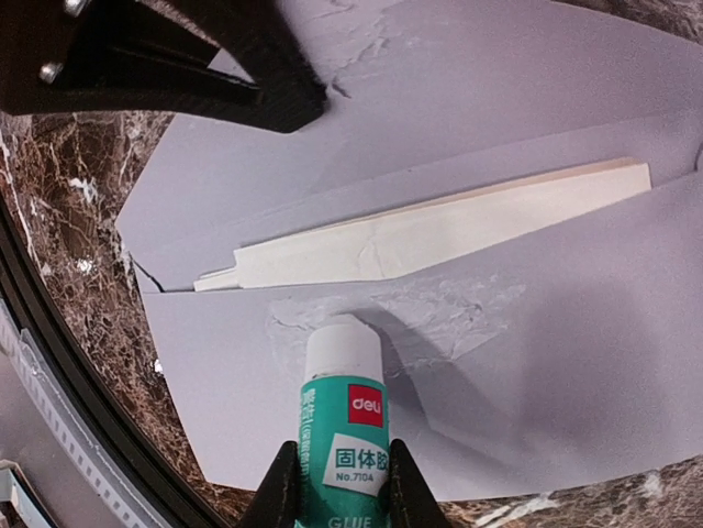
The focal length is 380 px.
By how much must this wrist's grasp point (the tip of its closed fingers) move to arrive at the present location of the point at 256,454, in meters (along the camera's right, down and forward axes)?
(-0.035, 0.026, 0.044)

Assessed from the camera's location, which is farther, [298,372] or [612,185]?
[298,372]

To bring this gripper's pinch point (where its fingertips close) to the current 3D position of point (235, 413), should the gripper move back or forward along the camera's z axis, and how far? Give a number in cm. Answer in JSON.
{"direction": "forward", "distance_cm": 4.4}

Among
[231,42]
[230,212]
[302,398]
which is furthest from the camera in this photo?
[230,212]

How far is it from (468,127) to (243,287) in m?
0.086

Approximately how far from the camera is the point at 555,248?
0.294ft

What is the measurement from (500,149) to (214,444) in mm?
158

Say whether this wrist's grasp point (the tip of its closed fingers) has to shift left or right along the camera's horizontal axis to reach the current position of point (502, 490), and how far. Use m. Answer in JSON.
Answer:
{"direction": "right", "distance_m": 0.055}

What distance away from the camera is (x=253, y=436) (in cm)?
13.6

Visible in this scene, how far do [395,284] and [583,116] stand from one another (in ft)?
0.233

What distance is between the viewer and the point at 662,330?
0.081m

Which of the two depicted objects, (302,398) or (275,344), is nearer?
(302,398)

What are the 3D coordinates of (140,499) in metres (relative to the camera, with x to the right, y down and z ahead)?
(-0.129, 0.150, 0.185)

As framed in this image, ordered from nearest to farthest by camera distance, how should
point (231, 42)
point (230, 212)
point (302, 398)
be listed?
point (231, 42), point (302, 398), point (230, 212)

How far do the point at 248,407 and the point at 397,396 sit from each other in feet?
0.192

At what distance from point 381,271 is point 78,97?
0.091 meters

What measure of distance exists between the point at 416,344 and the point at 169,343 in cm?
10.2

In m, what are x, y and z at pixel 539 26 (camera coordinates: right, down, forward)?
(0.053, -0.063, 0.077)

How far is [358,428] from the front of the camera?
0.263 ft

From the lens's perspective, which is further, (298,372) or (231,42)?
(298,372)

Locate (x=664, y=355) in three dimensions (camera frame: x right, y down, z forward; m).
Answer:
(0.096, 0.027, 0.082)

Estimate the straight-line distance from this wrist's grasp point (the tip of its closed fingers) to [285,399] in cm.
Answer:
3.9

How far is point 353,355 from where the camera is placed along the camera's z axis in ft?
0.307

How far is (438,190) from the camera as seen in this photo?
97 mm

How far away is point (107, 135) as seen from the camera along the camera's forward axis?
0.476ft

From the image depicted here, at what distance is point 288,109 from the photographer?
0.086 meters

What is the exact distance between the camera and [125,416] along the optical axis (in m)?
0.173
